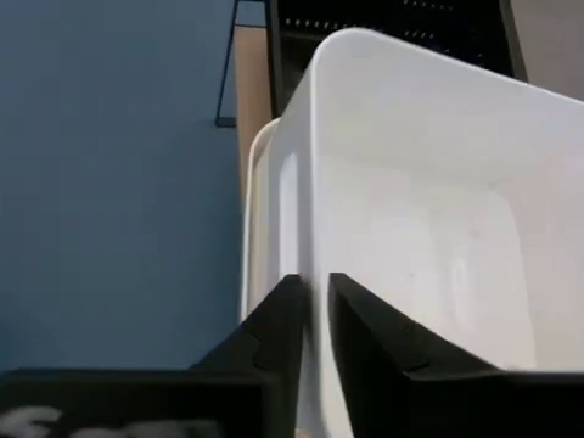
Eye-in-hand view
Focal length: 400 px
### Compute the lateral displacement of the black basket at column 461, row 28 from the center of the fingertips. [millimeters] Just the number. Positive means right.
+116

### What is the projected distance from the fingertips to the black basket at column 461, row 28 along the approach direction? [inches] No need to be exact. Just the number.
8

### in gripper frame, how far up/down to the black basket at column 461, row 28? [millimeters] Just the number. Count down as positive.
-85

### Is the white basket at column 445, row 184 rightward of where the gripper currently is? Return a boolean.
true

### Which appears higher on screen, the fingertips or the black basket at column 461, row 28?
the black basket at column 461, row 28

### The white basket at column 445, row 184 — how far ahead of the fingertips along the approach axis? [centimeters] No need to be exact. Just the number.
10

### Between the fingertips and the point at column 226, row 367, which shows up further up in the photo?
the fingertips

